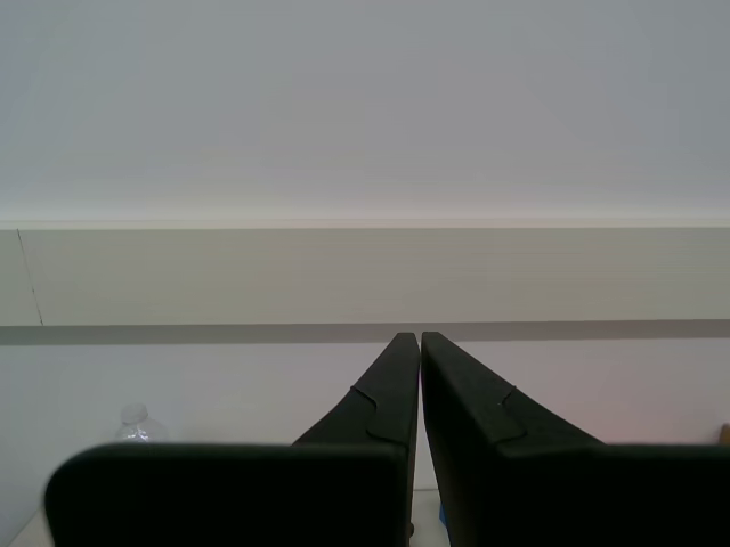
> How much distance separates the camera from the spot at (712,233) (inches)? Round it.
19 in or so.
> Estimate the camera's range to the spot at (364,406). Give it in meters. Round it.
Approximately 0.07 m.
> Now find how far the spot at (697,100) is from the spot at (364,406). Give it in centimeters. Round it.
Approximately 55 cm.
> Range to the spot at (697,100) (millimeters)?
It's roughly 459 mm from the lens.
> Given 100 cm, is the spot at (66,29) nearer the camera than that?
Yes.
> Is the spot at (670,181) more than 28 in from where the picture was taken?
No.
